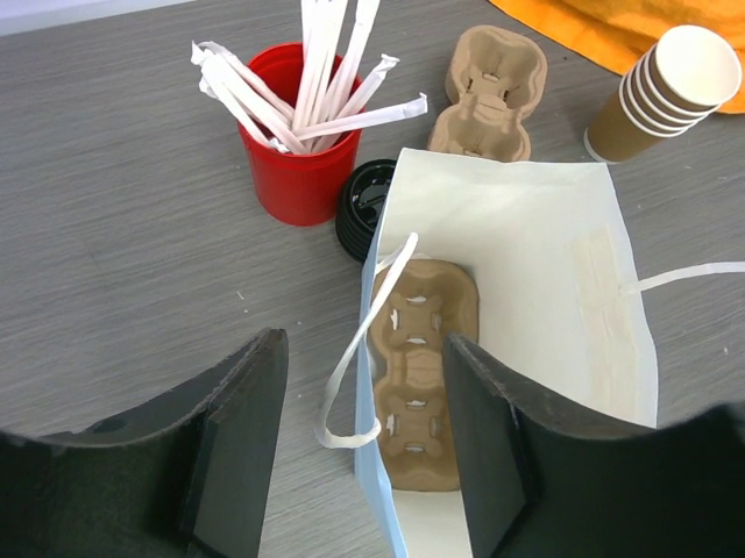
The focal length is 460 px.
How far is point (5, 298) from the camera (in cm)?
44.3
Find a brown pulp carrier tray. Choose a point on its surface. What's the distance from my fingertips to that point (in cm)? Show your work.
Where the fingertips would meet: pixel (363, 337), depth ≈ 14.9 cm
Brown pulp carrier tray: pixel (495, 80), depth ≈ 54.5 cm
Ahead = object depth - fingertip depth = 54.5 - 14.9 = 39.6 cm
Right of the fingertips ≈ 14.9 cm
Down from the fingertips ≈ -25.9 cm
Distance = √(ahead² + right² + down²) = √(39.6² + 14.9² + (-25.9)²) = 49.6 cm
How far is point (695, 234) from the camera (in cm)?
56.0
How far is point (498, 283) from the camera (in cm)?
40.0
